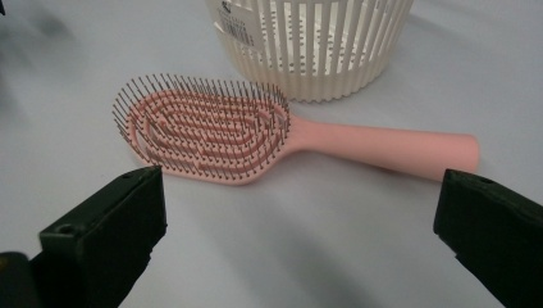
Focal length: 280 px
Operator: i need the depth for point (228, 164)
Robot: ~18.2 centimetres.
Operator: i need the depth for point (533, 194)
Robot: ~16.2 centimetres.
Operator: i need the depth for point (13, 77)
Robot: ~27.2 centimetres.
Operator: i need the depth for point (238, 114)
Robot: ~19.9 centimetres.
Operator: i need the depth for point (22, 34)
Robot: ~30.9 centimetres.
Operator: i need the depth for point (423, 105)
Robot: ~20.3 centimetres.
